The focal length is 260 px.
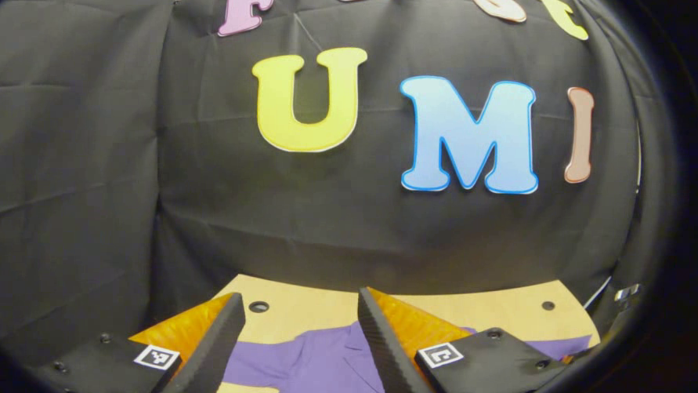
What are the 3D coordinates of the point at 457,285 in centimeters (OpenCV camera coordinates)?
(35.7, 32.1, 70.6)

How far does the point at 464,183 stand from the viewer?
2.073ft

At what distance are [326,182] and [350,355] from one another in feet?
1.70

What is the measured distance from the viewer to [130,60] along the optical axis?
589 millimetres

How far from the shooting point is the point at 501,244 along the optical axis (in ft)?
2.16

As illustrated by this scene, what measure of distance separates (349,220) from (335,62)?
51.7cm

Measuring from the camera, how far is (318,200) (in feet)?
2.33

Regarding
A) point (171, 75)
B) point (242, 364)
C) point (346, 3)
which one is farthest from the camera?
point (171, 75)

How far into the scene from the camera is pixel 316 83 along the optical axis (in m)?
0.66

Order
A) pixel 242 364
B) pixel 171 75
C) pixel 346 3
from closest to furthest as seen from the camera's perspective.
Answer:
1. pixel 242 364
2. pixel 346 3
3. pixel 171 75

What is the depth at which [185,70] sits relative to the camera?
2.330 feet

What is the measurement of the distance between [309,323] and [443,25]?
103.1 cm

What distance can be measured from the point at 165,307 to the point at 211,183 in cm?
75.8

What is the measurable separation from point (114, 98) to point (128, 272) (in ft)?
2.65

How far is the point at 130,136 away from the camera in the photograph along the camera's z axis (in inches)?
27.00

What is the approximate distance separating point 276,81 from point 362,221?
53.5 centimetres

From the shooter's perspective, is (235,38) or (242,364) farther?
(235,38)

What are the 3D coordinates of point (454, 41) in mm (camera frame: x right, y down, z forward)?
(340, -493, 554)

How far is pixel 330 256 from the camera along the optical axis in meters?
0.74

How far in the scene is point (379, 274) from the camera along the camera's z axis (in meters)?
0.72

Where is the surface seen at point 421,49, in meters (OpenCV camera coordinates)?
(0.230, -0.457, 0.575)
